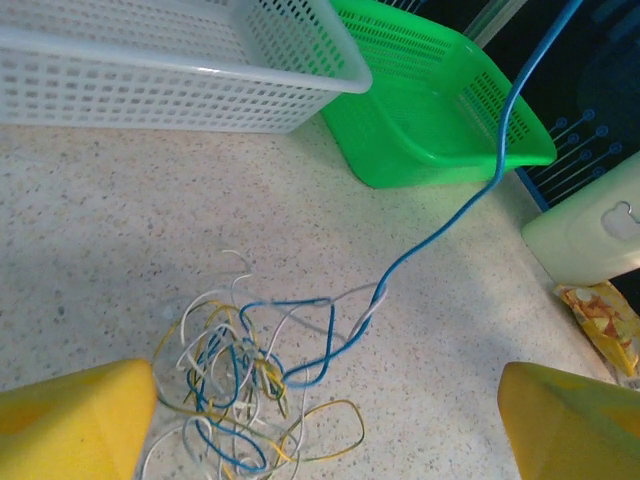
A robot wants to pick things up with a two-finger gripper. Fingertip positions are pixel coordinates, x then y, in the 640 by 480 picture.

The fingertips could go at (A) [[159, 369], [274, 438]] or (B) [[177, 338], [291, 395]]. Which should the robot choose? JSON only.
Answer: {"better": "B", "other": "slips"}

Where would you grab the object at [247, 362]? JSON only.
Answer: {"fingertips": [[176, 341], [288, 402]]}

